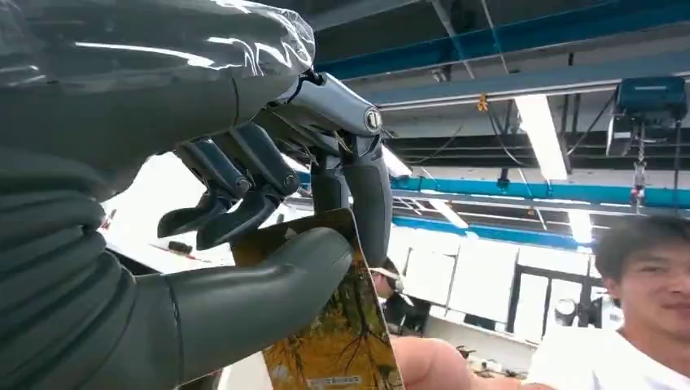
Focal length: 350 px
How far is the spot at pixel column 474, row 361 from where the picture was taken (metres)?
about 2.37 metres
